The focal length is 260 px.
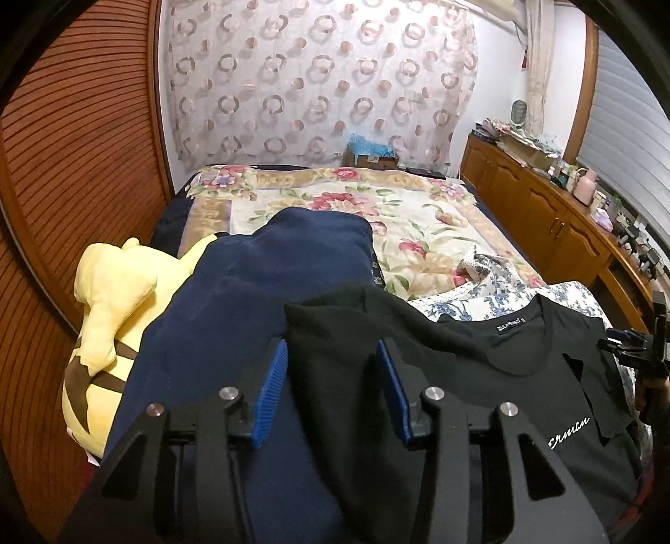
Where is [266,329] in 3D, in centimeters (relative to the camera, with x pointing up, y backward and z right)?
(-2.9, -14.1, -3.8)

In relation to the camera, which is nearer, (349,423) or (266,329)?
(349,423)

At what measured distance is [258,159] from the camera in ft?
5.636

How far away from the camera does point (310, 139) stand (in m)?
1.673

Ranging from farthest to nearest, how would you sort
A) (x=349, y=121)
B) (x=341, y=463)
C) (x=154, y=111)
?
(x=349, y=121) → (x=154, y=111) → (x=341, y=463)

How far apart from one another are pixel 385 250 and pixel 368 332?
0.689 m

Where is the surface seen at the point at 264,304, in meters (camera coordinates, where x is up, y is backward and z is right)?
(-0.016, -0.151, -0.041)

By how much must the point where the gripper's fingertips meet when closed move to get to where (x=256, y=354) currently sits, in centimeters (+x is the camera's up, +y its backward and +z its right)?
(-0.7, -0.2, -4.1)

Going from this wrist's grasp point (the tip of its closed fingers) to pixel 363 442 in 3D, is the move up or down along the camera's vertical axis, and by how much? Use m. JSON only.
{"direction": "down", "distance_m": 0.041}

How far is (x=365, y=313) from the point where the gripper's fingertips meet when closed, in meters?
0.025

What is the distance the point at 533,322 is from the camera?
0.278m

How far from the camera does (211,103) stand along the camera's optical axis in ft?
4.407

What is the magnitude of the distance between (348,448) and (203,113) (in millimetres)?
2001

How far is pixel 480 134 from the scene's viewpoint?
1.603 metres

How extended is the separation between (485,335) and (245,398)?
268mm

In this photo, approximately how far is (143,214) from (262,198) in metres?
0.481

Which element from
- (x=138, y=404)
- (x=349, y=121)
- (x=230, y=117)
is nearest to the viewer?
(x=138, y=404)

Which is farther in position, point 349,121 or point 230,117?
point 349,121

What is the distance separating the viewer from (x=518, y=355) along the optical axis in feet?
0.791

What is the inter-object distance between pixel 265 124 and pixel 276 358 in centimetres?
187.4

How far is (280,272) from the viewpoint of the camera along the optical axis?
16.6cm

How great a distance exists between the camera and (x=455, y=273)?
0.730m

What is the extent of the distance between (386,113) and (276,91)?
803 mm

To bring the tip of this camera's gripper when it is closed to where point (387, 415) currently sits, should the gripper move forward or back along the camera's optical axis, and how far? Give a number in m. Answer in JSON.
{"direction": "back", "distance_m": 0.022}

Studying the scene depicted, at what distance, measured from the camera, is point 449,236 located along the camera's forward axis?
910 mm

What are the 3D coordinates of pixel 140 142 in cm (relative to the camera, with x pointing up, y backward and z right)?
(46.5, -60.7, -65.9)
